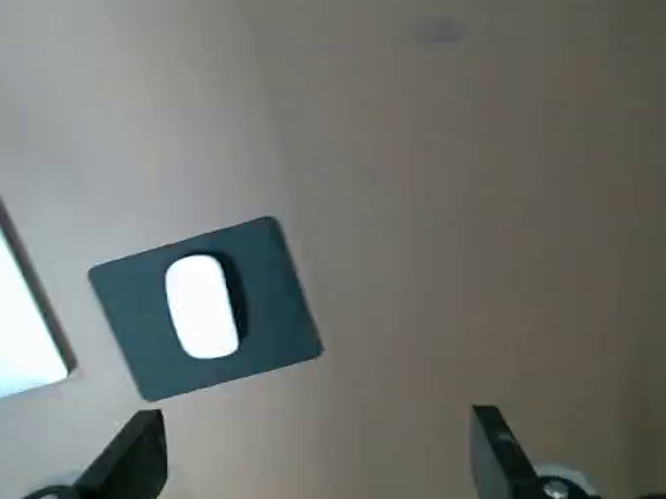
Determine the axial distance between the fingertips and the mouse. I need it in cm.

36.0 cm

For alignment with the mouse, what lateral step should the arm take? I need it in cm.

left: 14.8 cm

